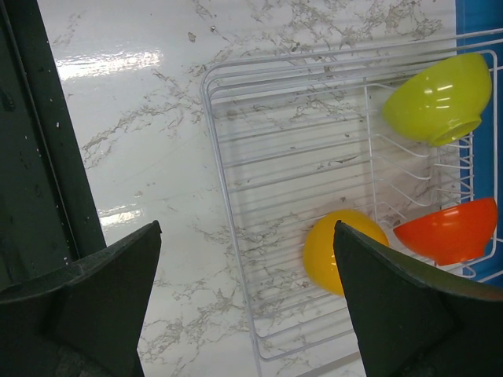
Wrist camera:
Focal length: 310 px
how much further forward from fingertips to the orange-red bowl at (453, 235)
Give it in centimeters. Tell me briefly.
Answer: About 9.2 cm, forward only.
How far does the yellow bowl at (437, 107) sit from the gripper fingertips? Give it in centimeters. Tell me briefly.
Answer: About 26.9 cm from the yellow bowl at (437, 107).
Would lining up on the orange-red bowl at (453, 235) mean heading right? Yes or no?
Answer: Yes
